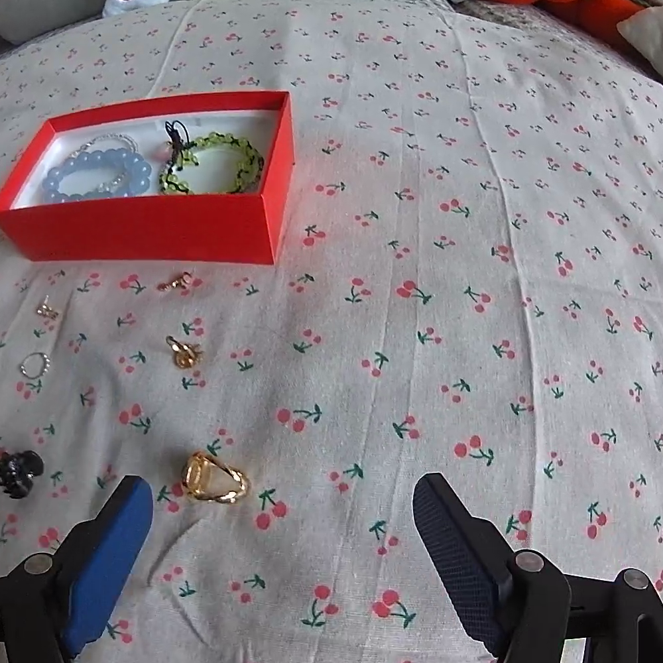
Considering only the image's vertical axis, the way the green stone lies from the red box @ column 148, row 231 is down.
To sit at the horizontal centre of the frame, the green stone should move right.
